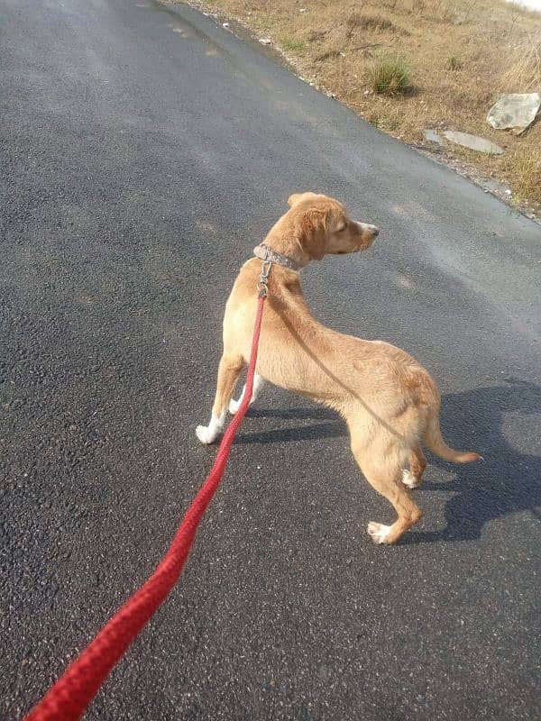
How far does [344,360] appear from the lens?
271 centimetres

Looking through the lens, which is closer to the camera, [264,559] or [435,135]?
[264,559]

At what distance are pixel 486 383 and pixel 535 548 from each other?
1.74 meters

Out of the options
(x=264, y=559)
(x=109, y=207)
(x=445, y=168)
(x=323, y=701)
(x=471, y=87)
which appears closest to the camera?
(x=323, y=701)

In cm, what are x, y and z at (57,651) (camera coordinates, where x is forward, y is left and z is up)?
(220, 103, -141)

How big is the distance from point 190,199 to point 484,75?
11.3m

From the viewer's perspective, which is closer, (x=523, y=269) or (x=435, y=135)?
(x=523, y=269)

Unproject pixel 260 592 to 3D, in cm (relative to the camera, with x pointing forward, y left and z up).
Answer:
(266, 6, -136)

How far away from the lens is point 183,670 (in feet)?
7.41

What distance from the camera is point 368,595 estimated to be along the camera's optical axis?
2.80 meters

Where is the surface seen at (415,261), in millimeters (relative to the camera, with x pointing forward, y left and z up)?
(6148, -1961, 1338)

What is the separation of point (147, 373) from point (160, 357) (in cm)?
23

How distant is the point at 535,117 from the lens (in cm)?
1036

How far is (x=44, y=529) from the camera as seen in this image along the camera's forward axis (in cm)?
263

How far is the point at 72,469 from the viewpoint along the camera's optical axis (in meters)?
2.97

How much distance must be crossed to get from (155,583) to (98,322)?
3.27 meters

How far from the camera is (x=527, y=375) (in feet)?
15.8

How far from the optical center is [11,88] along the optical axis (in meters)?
7.38

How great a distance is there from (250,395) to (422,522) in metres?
1.85

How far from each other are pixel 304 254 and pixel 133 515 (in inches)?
83.1

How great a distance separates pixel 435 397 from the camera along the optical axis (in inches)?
106

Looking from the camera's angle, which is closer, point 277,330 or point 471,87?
point 277,330

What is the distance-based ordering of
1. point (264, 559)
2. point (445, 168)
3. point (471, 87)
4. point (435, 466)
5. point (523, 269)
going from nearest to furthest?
point (264, 559), point (435, 466), point (523, 269), point (445, 168), point (471, 87)
